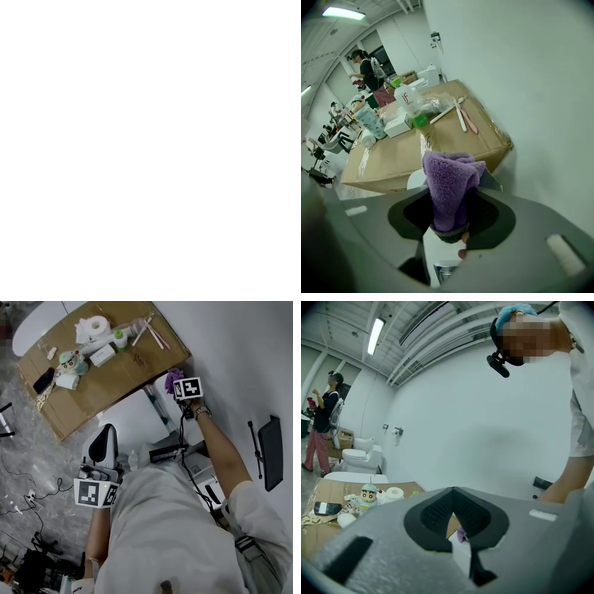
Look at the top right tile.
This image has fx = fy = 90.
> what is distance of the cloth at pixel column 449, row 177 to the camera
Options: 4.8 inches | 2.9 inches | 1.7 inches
2.9 inches
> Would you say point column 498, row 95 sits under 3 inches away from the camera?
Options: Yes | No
No
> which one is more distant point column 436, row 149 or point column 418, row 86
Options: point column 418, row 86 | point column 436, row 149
point column 418, row 86
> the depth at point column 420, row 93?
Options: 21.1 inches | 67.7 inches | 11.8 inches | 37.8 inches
21.1 inches
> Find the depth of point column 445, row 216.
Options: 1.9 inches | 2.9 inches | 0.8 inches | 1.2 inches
2.9 inches
